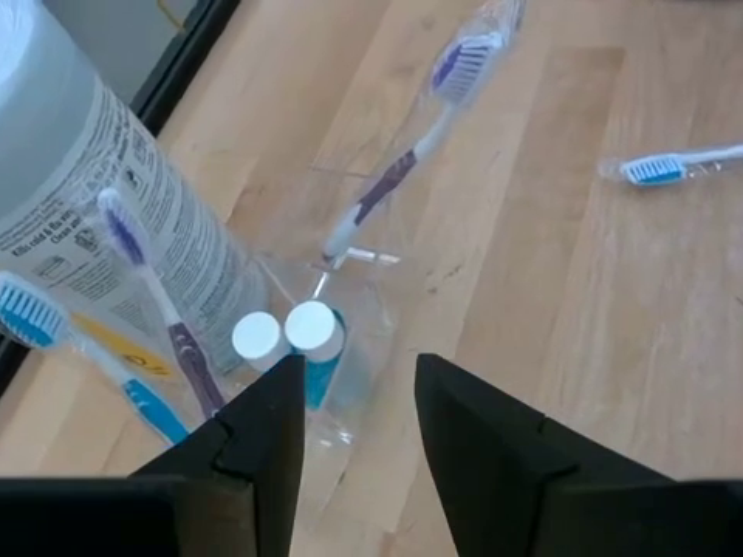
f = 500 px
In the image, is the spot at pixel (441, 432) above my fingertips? no
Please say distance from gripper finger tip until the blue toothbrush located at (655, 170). around 27.4 centimetres
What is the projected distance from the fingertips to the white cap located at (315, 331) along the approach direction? around 9.8 centimetres
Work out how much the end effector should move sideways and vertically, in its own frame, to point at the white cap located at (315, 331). left by 0.9 centimetres, then down by 3.7 centimetres
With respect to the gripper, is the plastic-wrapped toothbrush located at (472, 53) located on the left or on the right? right
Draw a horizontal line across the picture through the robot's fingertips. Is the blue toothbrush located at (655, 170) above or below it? above
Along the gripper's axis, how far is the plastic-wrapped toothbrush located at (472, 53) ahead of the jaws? around 8.8 centimetres
